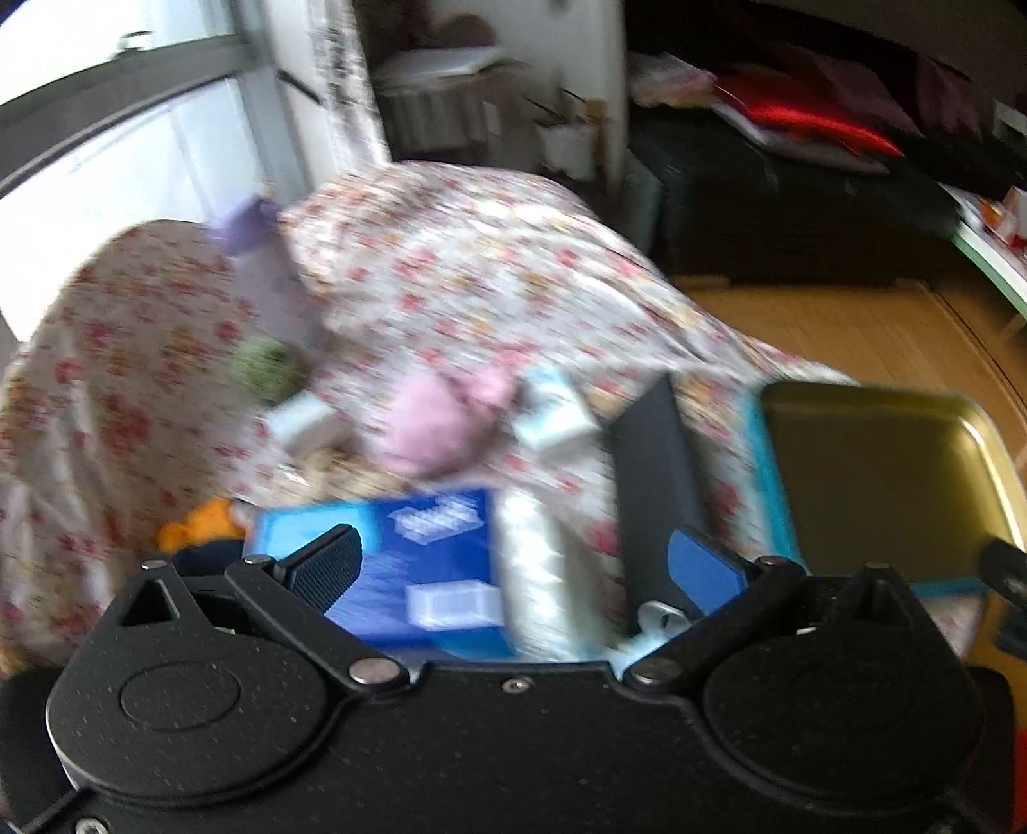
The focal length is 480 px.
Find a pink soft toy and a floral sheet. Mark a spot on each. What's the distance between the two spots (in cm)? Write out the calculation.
Pink soft toy: at (440, 418), depth ≈ 32.2 cm
Floral sheet: at (126, 421), depth ≈ 29.4 cm
Gap in the image plane ≈ 26.7 cm
Depth gap = 32.2 - 29.4 = 2.8 cm
Straight-line distance = sqrt(gap in the image plane^2 + depth gap^2) = sqrt(26.7^2 + 2.8^2) = 26.8 cm
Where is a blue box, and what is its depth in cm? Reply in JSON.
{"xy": [425, 592], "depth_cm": 22.6}
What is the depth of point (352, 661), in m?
0.06
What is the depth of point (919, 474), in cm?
31.1
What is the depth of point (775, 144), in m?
0.81
